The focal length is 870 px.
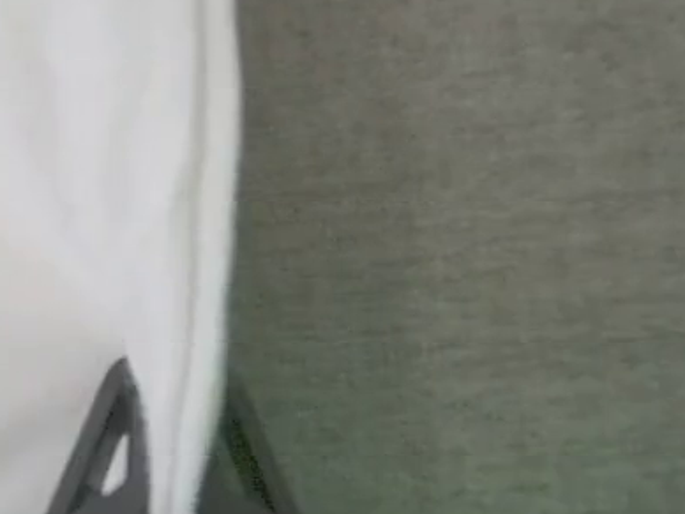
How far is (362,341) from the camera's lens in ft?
0.334

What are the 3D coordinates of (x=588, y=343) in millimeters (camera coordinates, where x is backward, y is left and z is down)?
(-101, -26, 9)

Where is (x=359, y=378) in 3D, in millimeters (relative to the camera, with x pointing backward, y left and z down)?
(-101, -2, 14)

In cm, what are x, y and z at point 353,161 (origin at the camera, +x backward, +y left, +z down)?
(-10.6, -0.1, -1.1)

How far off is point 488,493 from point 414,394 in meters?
0.013

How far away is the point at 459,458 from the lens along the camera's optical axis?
0.099 metres

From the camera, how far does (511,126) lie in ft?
0.349

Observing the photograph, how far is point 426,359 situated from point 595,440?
0.019 meters

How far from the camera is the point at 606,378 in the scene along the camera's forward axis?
0.100 meters

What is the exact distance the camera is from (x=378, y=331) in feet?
0.334

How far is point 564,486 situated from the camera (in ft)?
0.322

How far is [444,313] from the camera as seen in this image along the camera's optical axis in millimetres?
102

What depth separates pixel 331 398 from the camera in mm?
100

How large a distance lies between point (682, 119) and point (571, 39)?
1.5cm

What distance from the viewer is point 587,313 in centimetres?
10.2
